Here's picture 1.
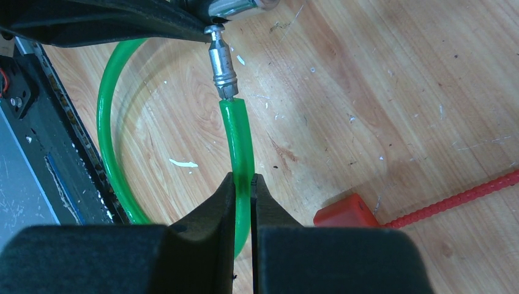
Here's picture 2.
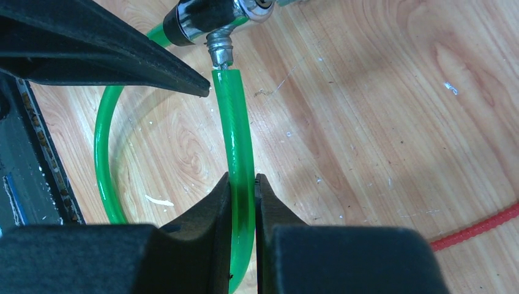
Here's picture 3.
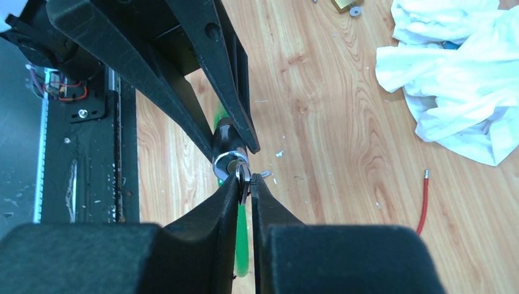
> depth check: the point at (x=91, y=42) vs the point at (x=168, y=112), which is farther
The point at (x=168, y=112)
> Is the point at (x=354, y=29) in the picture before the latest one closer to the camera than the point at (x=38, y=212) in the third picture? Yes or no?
Yes
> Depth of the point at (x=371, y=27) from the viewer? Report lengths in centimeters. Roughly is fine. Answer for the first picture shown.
15 cm
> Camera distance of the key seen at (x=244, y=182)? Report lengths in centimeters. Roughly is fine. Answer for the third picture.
14 cm
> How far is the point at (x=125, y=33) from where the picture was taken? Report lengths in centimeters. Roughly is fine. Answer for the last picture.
13 cm
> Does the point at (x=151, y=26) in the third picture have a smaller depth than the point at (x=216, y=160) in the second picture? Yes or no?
Yes
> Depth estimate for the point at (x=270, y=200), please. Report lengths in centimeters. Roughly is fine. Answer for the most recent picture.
10 cm
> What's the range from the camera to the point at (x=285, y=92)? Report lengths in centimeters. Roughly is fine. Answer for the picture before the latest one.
19 cm
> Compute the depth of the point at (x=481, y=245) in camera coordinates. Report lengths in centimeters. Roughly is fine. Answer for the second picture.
16 cm
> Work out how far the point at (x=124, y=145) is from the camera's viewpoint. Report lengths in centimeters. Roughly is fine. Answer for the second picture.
26 cm
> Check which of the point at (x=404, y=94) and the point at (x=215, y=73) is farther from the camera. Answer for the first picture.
The point at (x=404, y=94)
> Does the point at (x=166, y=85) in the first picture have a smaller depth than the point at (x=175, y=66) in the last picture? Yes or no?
No
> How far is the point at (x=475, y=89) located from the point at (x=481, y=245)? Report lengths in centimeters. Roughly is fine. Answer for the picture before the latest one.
9 cm
